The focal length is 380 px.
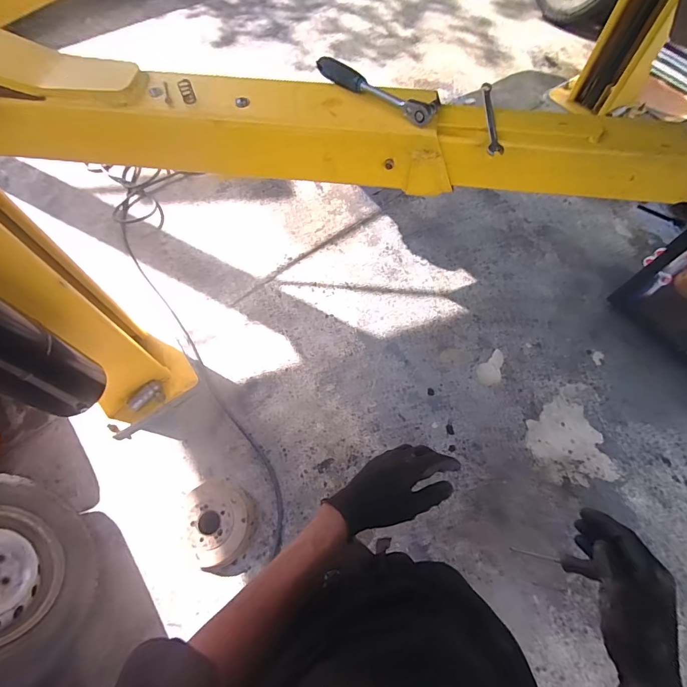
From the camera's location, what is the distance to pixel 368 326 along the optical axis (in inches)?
67.43

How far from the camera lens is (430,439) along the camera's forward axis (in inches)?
59.11

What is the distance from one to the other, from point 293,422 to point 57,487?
3.014 feet

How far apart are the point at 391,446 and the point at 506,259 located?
3.624 feet

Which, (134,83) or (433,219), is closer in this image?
(134,83)

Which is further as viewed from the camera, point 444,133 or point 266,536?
point 266,536

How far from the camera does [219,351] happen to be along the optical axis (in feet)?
5.422

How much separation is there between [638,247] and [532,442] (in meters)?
1.197

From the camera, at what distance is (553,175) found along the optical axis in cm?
53.5

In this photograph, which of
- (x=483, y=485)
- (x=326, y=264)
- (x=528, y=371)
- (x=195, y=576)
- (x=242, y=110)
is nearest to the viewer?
(x=242, y=110)

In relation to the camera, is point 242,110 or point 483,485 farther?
point 483,485

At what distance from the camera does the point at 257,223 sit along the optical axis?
6.323ft

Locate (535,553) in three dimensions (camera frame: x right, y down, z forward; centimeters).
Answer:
(67.3, 73.9, 132.9)

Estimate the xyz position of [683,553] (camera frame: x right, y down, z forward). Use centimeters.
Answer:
(119.3, 73.5, 132.5)

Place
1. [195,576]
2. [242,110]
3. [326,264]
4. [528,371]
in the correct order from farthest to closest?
1. [326,264]
2. [528,371]
3. [195,576]
4. [242,110]

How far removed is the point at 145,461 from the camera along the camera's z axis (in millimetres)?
1460

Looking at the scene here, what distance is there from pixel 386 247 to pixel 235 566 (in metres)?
1.504

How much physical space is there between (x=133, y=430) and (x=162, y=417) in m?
0.115

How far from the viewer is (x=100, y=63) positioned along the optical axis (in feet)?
1.723

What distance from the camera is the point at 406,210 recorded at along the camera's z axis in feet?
6.587

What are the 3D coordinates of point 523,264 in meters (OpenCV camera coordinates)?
(0.891, -0.394, 1.877)

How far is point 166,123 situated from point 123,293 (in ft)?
4.615

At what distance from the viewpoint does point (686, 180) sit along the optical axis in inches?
20.77
